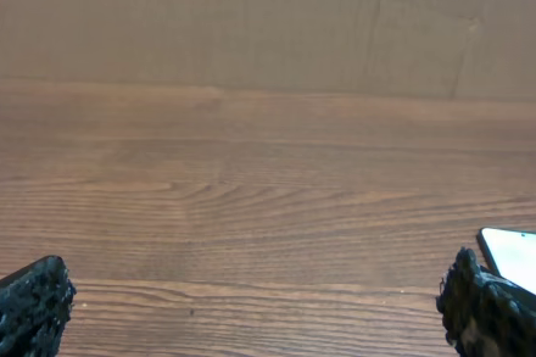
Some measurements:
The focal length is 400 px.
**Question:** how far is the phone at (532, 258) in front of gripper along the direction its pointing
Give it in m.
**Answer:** Something like 0.178 meters.

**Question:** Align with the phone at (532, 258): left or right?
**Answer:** I'm going with right.

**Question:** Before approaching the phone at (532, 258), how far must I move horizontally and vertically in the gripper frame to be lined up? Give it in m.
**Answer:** Go 0.224 meters right and 0.161 meters down.

